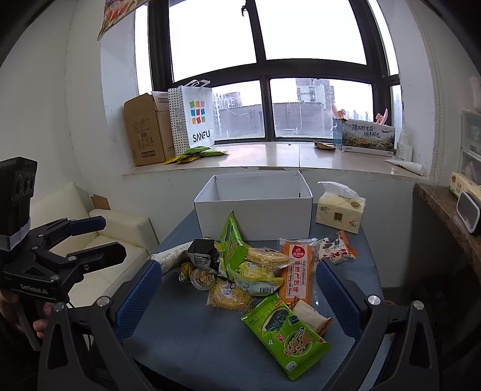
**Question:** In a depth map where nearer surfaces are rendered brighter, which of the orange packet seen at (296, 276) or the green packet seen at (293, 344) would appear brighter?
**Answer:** the green packet

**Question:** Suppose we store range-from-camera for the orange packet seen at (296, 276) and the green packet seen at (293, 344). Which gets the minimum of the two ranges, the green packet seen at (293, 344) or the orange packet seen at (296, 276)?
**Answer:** the green packet

